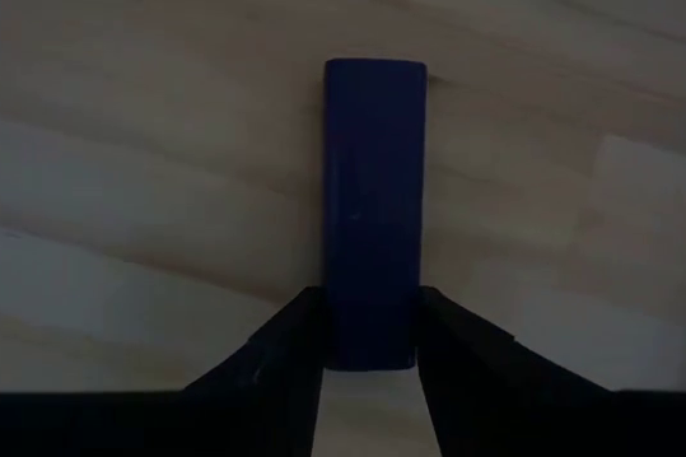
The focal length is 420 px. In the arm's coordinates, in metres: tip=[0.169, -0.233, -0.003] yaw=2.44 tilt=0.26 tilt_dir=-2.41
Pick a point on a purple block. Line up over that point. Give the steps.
Purple block: pixel (373, 209)
Where the gripper would land: (370, 301)
Gap right in the image ≈ -0.001 m
Gap up in the image ≈ 0.024 m
Image right, in the arm's axes = (cos(yaw), sin(yaw)) = (cos(2.44), sin(2.44)) = (-0.764, 0.645)
Image up, in the arm's axes = (-sin(yaw), cos(yaw)) = (-0.645, -0.764)
Move = gap right × image right + gap up × image up = -0.001 × (-0.764, 0.645) + 0.024 × (-0.645, -0.764) = (-0.015, -0.019) m
Target = tip + move = (0.169, -0.233) + (-0.015, -0.019) = (0.154, -0.252) m
Distance to move = √((-0.015)² + (-0.019)²) = 0.024 m
Lined up to begin with (within 0.02 m)? 0.024 ≥ 0.02, so no
